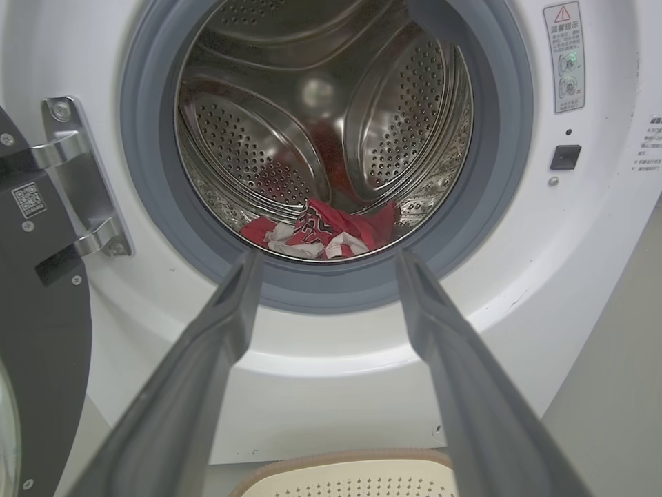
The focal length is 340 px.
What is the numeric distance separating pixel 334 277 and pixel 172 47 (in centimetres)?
27.7

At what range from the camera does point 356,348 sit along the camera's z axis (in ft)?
1.370

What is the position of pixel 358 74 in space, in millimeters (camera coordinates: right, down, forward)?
(51, -320, 618)

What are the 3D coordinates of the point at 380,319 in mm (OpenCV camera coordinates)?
(57, 83, 397)

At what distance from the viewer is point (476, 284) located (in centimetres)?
37.5

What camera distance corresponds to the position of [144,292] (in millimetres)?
358

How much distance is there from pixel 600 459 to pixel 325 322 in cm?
52.5

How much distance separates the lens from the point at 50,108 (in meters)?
0.253

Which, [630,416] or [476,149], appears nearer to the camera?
[476,149]

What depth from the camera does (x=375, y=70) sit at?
0.618 meters

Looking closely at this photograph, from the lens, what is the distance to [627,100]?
0.845ft

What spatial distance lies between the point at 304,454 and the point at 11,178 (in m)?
0.498

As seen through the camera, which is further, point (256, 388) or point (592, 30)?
point (256, 388)

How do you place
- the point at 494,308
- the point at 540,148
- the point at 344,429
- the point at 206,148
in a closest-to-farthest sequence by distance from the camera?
the point at 540,148 → the point at 494,308 → the point at 344,429 → the point at 206,148

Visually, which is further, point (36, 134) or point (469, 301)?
point (469, 301)

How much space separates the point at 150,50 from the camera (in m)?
0.239

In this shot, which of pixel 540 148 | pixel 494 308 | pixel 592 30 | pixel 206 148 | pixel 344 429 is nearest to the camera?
pixel 592 30

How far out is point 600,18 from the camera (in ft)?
0.770

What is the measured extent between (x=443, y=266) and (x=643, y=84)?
22.0 cm

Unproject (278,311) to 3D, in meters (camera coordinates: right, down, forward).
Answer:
(-0.059, 0.071, 0.384)

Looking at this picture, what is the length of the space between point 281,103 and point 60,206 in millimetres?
458

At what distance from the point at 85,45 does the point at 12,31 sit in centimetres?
4.4

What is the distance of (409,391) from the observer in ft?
1.454
